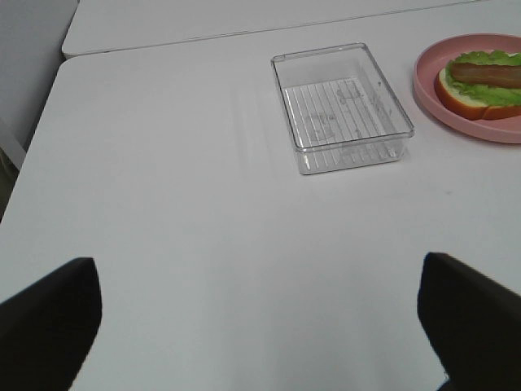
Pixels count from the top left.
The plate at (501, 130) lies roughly 44.8 cm from the fingertips.
